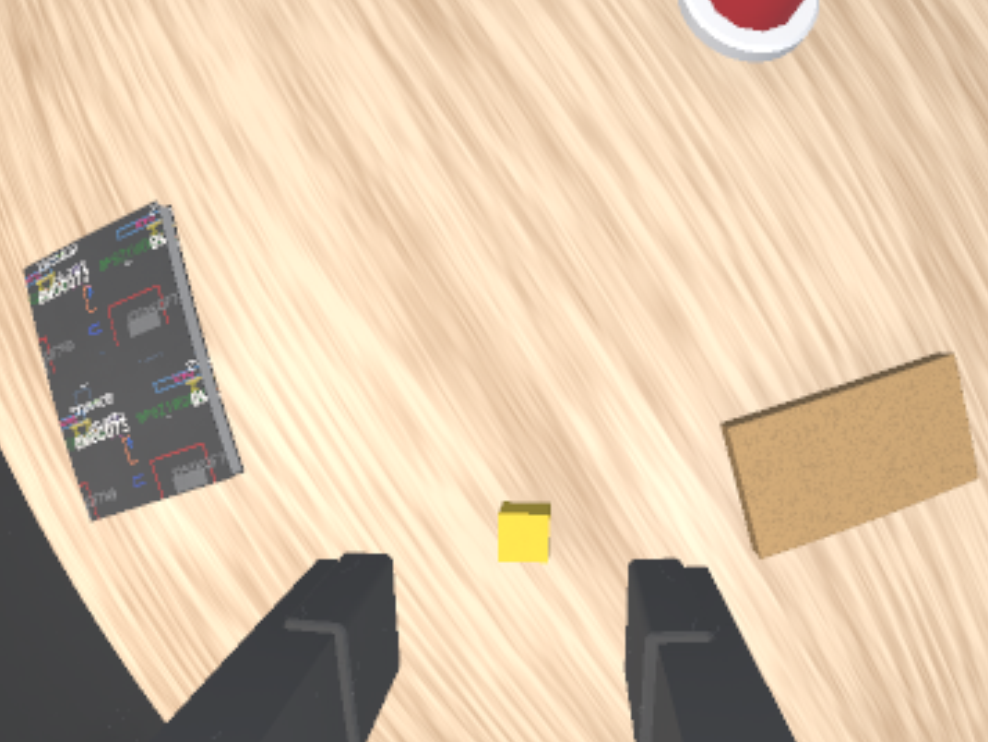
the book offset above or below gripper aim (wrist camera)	up 0.7 inches
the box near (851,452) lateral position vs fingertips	right 7.1 inches
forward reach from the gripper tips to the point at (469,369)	12.1 inches
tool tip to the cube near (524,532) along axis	10.8 inches
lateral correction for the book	left
